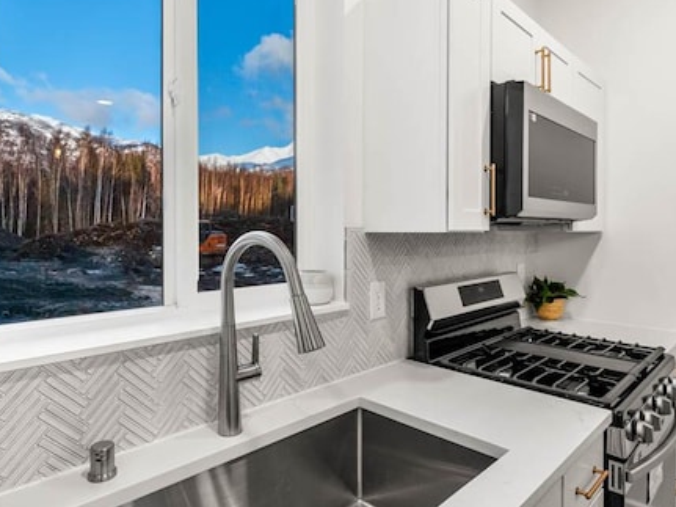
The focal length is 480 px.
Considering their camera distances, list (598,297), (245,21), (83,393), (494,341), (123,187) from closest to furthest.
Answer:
(83,393)
(123,187)
(245,21)
(494,341)
(598,297)

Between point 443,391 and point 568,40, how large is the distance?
6.77ft

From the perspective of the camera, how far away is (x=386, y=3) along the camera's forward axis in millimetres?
1427

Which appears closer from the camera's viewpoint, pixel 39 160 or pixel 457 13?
pixel 39 160

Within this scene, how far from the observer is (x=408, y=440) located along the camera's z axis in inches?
48.8

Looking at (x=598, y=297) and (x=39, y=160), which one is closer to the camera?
(x=39, y=160)

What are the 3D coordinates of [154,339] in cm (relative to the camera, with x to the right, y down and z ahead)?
(-39, 18, 102)

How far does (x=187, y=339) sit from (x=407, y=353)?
0.89m

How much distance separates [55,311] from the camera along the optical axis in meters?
1.06

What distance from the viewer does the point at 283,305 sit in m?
1.48

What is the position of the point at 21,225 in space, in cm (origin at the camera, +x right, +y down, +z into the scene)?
(-68, -6, 101)

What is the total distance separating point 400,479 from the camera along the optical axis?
1248 mm

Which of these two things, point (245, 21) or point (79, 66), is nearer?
point (79, 66)

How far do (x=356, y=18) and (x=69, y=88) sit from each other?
869 millimetres

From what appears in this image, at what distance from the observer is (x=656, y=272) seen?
231 centimetres

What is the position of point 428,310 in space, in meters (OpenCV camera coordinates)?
(0.31, 0.19, 1.70)

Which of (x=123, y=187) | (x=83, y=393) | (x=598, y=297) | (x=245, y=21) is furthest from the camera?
(x=598, y=297)

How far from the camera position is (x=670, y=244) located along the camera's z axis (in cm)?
226

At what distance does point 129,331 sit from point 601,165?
7.35 ft

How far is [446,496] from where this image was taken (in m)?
1.18

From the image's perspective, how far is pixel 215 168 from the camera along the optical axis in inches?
54.2

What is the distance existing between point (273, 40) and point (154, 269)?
0.81 metres

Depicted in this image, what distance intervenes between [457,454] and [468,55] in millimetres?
1054
